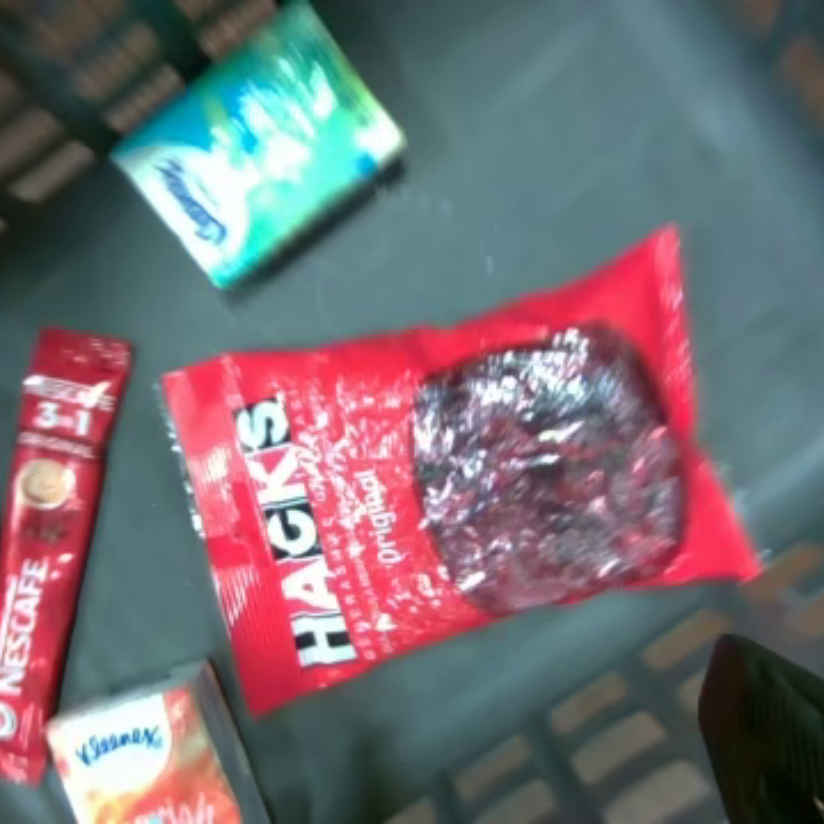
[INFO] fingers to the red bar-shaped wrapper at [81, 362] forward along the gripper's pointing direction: 6.4 in.
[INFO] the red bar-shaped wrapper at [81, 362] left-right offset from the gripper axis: Left by 3.3 in.
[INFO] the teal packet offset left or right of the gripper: Left by 0.6 in.
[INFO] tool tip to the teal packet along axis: 6.4 in.
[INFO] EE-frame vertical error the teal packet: Up by 1.9 in.
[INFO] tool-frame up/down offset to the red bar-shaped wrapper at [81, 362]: Down by 0.9 in.
